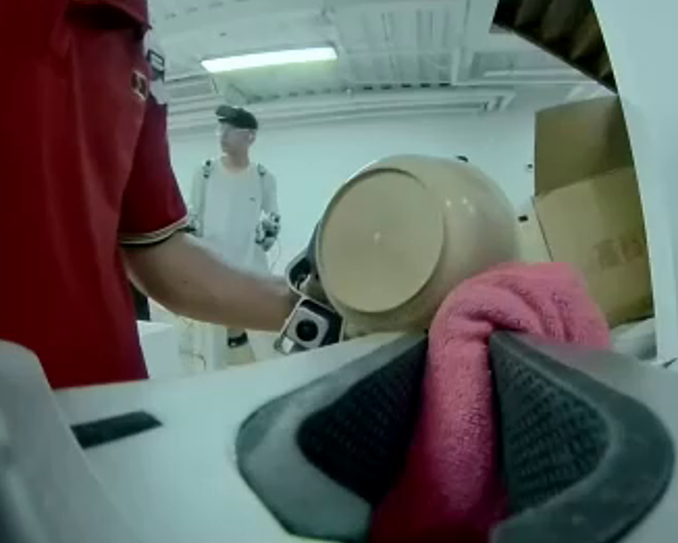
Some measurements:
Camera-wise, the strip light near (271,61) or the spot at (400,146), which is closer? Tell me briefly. Looks like the strip light near (271,61).
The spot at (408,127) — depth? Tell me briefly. Around 343 cm.
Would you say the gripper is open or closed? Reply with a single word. Closed
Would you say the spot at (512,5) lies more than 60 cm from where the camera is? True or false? True.
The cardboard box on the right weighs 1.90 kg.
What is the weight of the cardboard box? The cardboard box weighs 1.90 kg.
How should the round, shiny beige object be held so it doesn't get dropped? Firmly, with steady support
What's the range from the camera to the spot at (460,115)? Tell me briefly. It's about 322 cm away.
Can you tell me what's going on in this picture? A gripper holds a pink cloth beside a round beige object, with a person in a red shirt close by and another person in a dark cap standing in the background of a bright room.
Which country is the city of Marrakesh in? Marrakesh is in Morocco.
